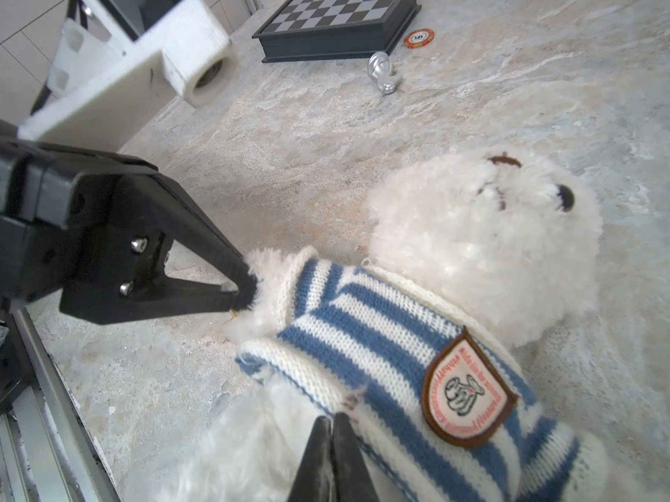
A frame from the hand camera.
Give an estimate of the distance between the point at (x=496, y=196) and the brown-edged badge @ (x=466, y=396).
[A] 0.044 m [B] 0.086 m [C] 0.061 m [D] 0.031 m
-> B
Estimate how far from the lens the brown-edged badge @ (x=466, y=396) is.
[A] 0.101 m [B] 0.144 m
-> A
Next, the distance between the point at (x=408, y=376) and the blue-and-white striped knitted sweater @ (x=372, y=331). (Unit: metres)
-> 0.021 m
